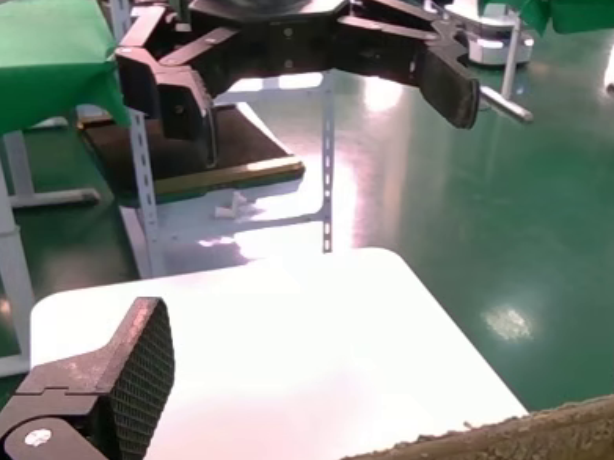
### Pixel column 503, row 27 and pixel column 602, row 137: which of them is farther from the lens?
pixel column 503, row 27

### Give the depth of pixel column 376, row 173 relative to the camera. (Unit: m) No need to be exact.
3.2 m

### Under 2.1 m from the camera, pixel column 261, row 355?
yes

### Pixel column 534, row 321 is how far from the camera in m? No need to be exact.
2.2 m

### Work out how far pixel column 54, row 223 is from the camera's viewpoint. (Unit: m) No need to be exact.
2.6 m

### What is the distance between pixel column 95, row 231 and pixel column 534, row 321, measured point to point in m? No need to be exact.
1.6 m

